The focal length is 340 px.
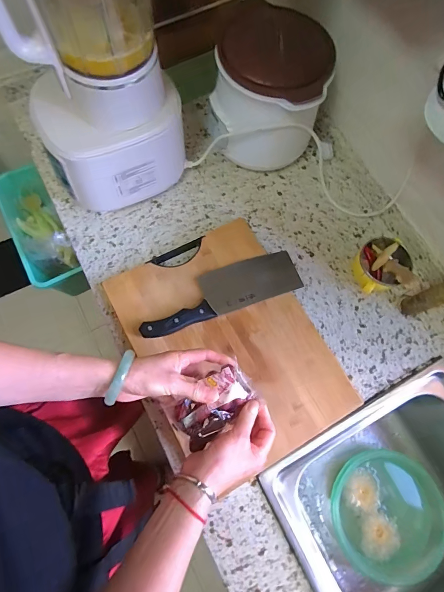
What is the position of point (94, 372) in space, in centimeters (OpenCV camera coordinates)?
(-14.2, 8.6, 37.6)

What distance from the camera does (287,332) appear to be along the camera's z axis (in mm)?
580

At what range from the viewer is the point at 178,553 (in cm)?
31.7

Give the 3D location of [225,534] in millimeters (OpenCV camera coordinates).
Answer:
(6, 358, 503)

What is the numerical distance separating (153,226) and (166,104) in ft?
0.700

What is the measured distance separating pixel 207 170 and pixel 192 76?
239 mm

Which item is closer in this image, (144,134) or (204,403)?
(204,403)

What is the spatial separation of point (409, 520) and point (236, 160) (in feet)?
2.666

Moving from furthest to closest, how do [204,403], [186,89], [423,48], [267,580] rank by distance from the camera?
[186,89], [423,48], [267,580], [204,403]

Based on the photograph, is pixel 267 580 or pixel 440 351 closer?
pixel 267 580

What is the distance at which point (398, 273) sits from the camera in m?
0.594

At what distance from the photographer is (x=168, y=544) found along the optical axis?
0.320m

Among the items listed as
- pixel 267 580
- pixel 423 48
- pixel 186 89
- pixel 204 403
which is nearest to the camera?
pixel 204 403

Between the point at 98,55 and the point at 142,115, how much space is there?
104 mm

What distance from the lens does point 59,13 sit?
388 mm

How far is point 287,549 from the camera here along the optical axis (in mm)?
503

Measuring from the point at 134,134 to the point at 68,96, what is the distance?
0.102 meters

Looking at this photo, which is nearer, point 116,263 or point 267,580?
point 267,580

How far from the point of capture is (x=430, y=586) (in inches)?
25.41

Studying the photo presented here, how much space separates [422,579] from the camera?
2.043ft

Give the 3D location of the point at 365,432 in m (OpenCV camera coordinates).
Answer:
(0.324, 0.309, 0.756)

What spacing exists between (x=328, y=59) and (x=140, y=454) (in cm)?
117.6

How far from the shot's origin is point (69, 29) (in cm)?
40.8
